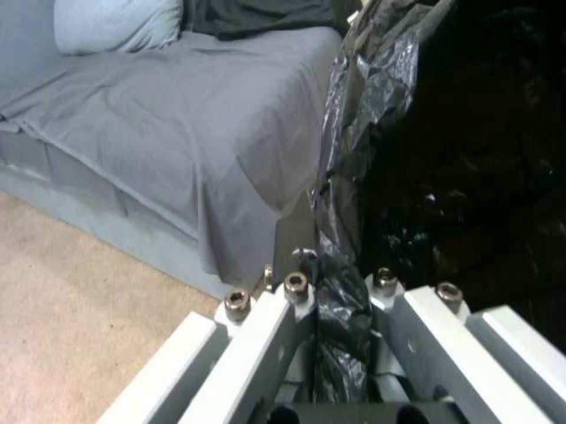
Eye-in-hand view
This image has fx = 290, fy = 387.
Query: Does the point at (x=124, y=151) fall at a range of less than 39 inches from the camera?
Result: Yes
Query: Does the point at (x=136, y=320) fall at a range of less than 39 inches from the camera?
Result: Yes
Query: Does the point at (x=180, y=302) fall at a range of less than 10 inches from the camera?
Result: No
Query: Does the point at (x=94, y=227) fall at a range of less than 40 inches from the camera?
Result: Yes
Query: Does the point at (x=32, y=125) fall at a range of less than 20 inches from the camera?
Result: No
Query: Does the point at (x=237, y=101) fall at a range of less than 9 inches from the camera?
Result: No
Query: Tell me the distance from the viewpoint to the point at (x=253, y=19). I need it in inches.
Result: Around 31.3 inches
